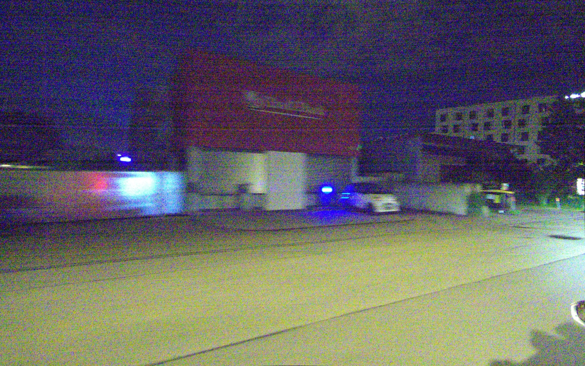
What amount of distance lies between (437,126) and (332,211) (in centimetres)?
7252

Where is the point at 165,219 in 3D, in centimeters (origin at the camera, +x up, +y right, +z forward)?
(-127, -494, 1151)

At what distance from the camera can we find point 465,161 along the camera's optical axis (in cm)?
3579

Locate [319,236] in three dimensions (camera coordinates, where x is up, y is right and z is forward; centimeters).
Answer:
(-138, 68, 833)

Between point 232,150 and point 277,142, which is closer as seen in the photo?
point 232,150

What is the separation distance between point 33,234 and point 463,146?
29267 mm

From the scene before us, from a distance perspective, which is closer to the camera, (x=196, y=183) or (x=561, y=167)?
(x=196, y=183)

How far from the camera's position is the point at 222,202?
48.3 ft

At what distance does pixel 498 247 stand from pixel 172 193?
12174 millimetres

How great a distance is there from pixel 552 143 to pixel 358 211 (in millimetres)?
24738

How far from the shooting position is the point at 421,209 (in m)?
17.1

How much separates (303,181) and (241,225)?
736 centimetres

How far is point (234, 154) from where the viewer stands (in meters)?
14.8

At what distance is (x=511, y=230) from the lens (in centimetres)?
1051

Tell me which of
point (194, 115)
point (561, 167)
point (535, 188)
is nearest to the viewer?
point (194, 115)

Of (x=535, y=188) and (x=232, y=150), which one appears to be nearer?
(x=232, y=150)

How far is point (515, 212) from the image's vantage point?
16455mm

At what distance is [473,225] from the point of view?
465 inches

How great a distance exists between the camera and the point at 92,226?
9882 mm

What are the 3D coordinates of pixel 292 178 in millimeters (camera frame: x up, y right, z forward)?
(345, -144, 16354)

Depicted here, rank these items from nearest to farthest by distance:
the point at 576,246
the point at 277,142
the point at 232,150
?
the point at 576,246 < the point at 232,150 < the point at 277,142

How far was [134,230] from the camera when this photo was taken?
890cm

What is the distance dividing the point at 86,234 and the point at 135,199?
4651mm
